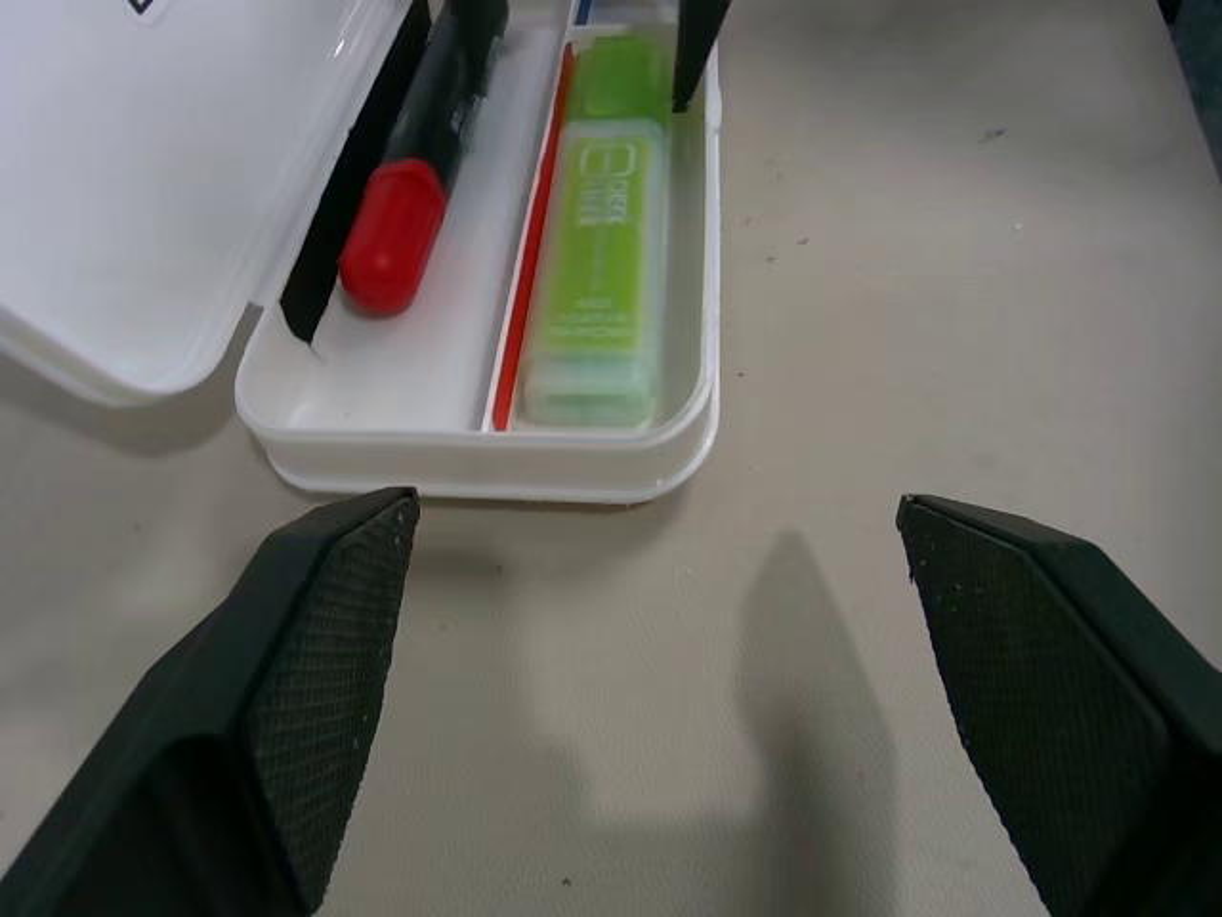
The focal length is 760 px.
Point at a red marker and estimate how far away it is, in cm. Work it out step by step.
Position in the image: (390, 239)
Endpoints: (388, 137), (458, 163)
Apparent span = √((458 − 388)² + (163 − 137)²) = 75 px
Actual span ≈ 1.6 cm
Distance from the camera = focal length × actual span ÷ apparent span = 760 × 1.6 ÷ 75 = 16.2 cm
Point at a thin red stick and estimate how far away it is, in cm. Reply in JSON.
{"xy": [529, 270], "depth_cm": 15.4}
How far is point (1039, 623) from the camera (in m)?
0.071
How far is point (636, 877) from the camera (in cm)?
11.3
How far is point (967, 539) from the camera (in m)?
0.084
